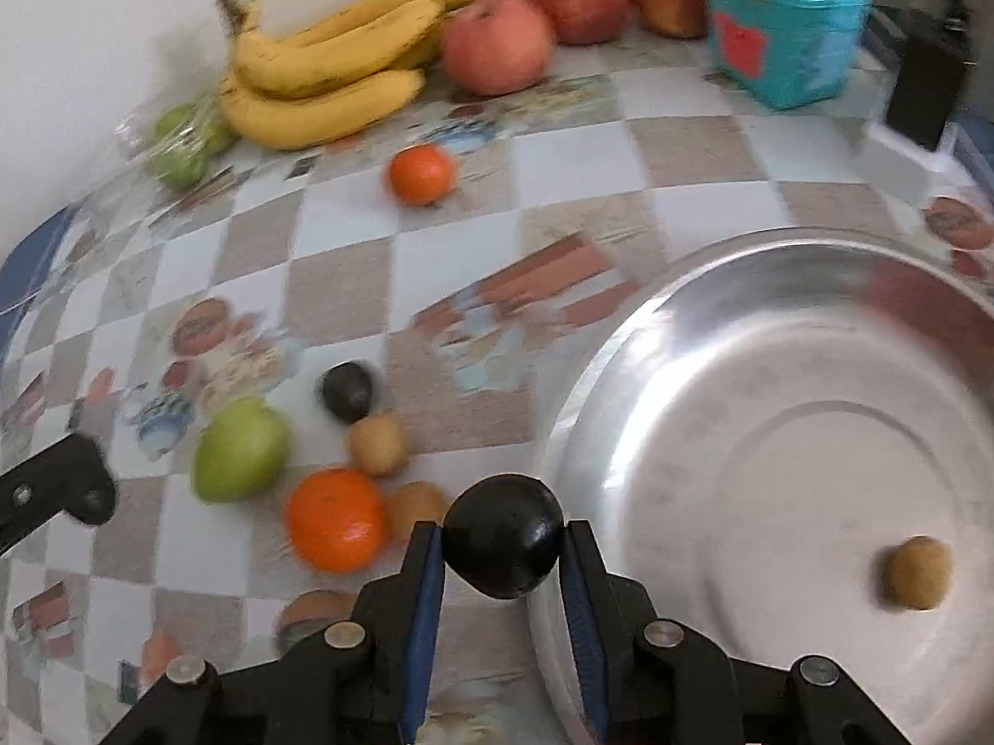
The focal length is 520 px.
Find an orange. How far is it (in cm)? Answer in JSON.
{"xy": [334, 511], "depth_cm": 17.8}
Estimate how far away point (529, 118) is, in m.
0.284
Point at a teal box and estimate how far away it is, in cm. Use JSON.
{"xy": [789, 18], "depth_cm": 18.8}
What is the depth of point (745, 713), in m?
0.065
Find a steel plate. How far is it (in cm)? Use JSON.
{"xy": [804, 403], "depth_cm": 18.1}
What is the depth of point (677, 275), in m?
0.180
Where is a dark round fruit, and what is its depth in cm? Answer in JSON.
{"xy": [505, 530], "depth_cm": 11.3}
